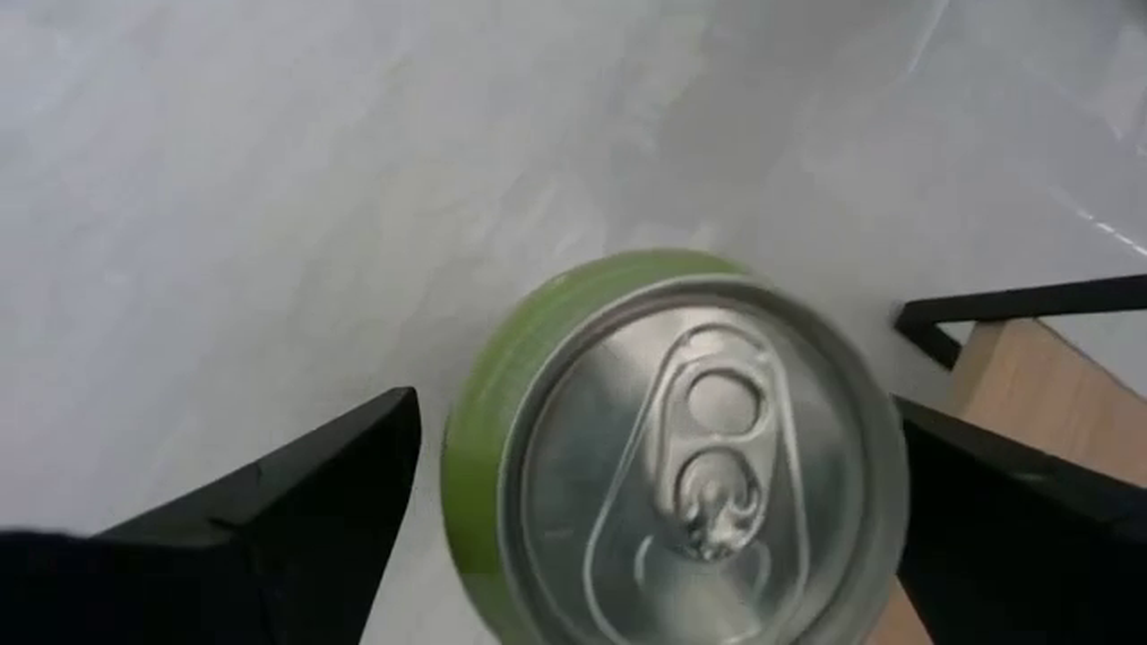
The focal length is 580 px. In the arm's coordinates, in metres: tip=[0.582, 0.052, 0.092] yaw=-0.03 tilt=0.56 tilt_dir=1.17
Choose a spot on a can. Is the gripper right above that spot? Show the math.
Can: at (674, 464)
Where the gripper would land: (629, 423)
Gap right in the picture: about -0.007 m, after correcting for the viewing angle (in raw pixels, the point is right of the landing spot)
Gap up in the picture: about -0.004 m
Picture right, in the arm's axes = (cos(yaw), sin(yaw)) = (cos(-0.03), sin(-0.03)) = (1.000, -0.030)
Picture up, in the arm's axes = (-sin(yaw), cos(yaw)) = (0.030, 1.000)
Move = gap right * picture right + gap up * picture up = -0.007 * (1.000, -0.030) + (-0.004) * (0.030, 1.000) = (-0.007, -0.004) m
New position = tip + move = (0.582, 0.052) + (-0.007, -0.004) = (0.575, 0.048) m
Length of the move = sqrt((-0.007)^2 + (-0.004)^2) = 0.008 m
Lined up (within 0.02 m)? 0.008 < 0.02, so yes
